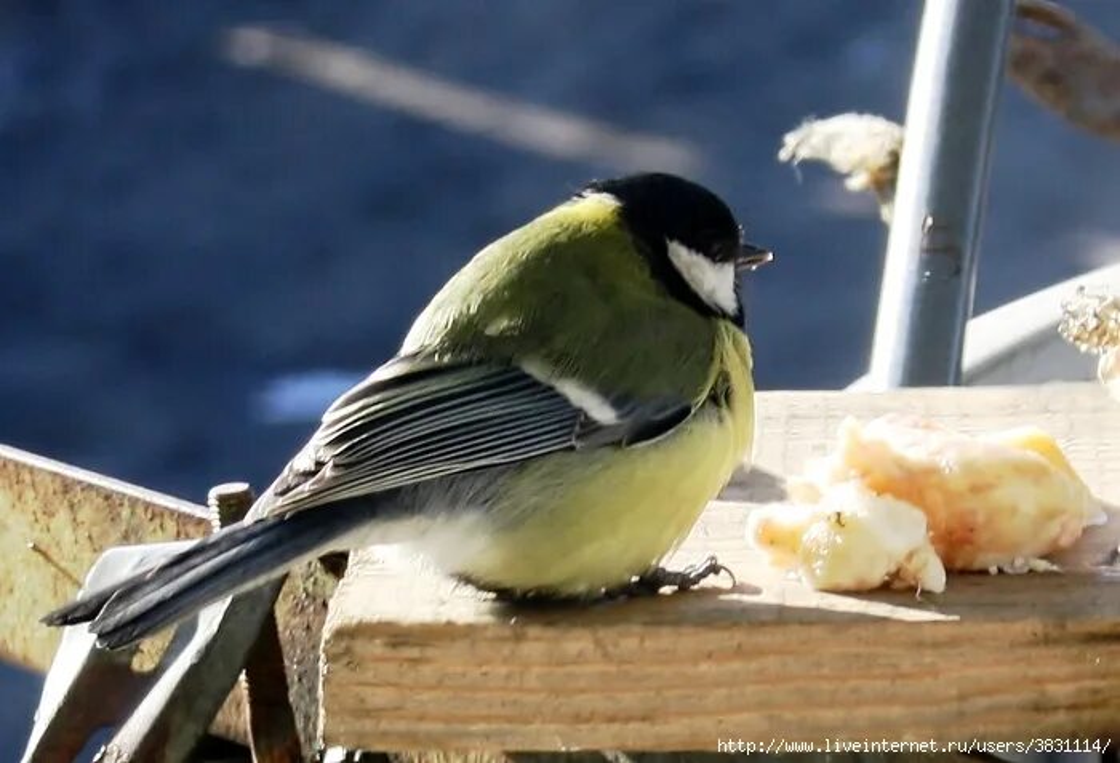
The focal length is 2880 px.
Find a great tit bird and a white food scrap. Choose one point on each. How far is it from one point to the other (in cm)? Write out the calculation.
Great tit bird: at (512, 418), depth: about 49.6 cm
White food scrap: at (924, 506), depth: about 48.3 cm
Difference across the image: about 7.1 cm
Depth difference = 49.6 - 48.3 = 1.3 cm
Straight-line distance = sqrt(difference across the image^2 + depth difference^2) = sqrt(7.1^2 + 1.3^2) = 7.2 cm
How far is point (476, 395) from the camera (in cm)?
49.5
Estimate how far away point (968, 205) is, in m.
0.55
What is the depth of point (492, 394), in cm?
49.6
